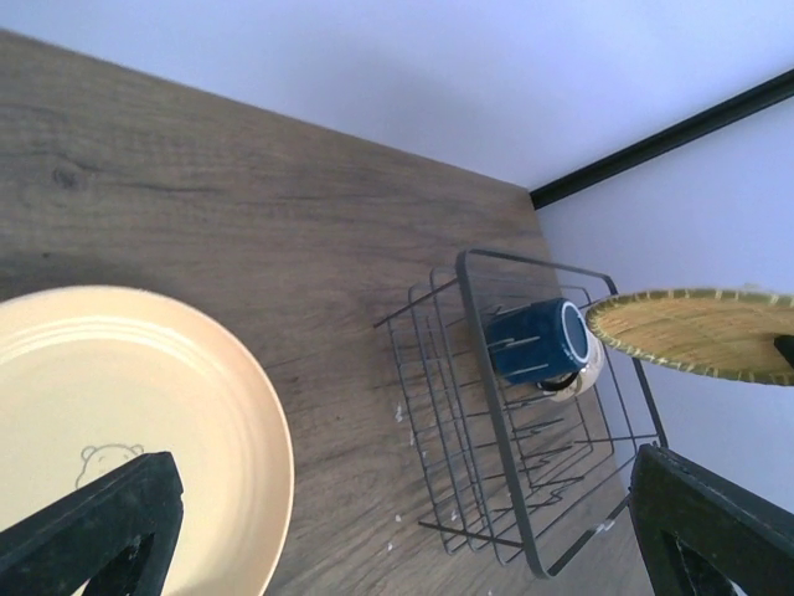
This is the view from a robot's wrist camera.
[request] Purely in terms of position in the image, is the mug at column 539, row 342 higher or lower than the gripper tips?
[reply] higher
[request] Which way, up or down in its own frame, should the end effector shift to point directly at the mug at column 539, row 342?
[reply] down
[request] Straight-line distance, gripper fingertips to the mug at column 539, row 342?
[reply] ~441 mm
